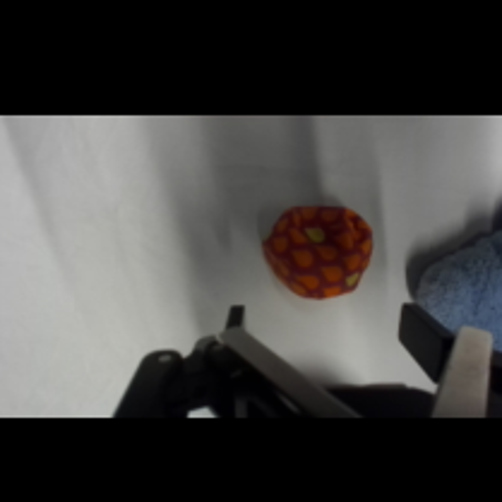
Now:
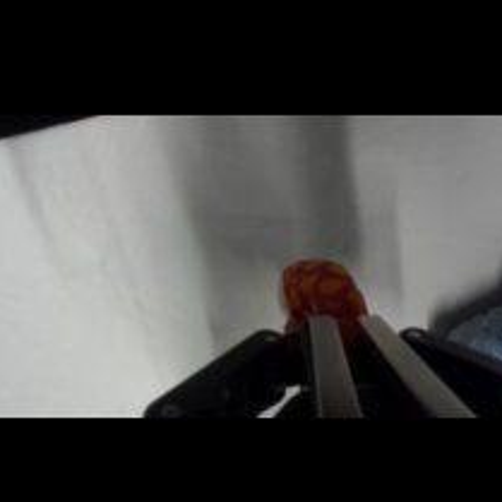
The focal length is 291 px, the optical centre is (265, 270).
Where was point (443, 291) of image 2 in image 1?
[418, 235]
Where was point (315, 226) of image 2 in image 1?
[307, 175]
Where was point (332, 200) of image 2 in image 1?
[322, 151]
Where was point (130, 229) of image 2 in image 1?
[139, 175]
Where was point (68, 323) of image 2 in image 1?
[80, 265]
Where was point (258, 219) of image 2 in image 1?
[256, 168]
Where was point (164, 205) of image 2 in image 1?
[171, 153]
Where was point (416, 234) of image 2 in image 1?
[395, 182]
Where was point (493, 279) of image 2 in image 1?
[460, 224]
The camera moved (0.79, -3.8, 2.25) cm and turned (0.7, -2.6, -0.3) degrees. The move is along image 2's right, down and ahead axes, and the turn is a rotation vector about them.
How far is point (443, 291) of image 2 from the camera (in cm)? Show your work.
Same point in image 1: (418, 235)
Lens distortion: small
Without the rotation = (418, 235) rotated by (-0.7, 2.6, 0.3) degrees = (435, 239)
Shift in y = 239 − 291 = -52 px
Pixels from centre = 239 − 270 = -31 px
Depth = (focal length × move down − pixels from centre × move ahead) ÷ shift = (291 × (-3.8) − (-31) × 2.25) ÷ (-52) = (-1105.8 − (-69.75)) ÷ (-52) = -1036.05 ÷ (-52) = 19.9 cm
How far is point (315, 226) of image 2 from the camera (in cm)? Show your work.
Same point in image 1: (307, 175)
Lens distortion: small
Without the rotation = (307, 175) rotated by (-0.7, 2.6, 0.3) degrees = (321, 178)
Shift in y = 178 − 226 = -48 px
Pixels from centre = 178 − 270 = -92 px
Depth = (focal length × move down − pixels from centre × move ahead) ÷ shift = (291 × (-3.8) − (-92) × 2.25) ÷ (-48) = (-1105.8 − (-207)) ÷ (-48) = -898.8 ÷ (-48) = 18.7 cm
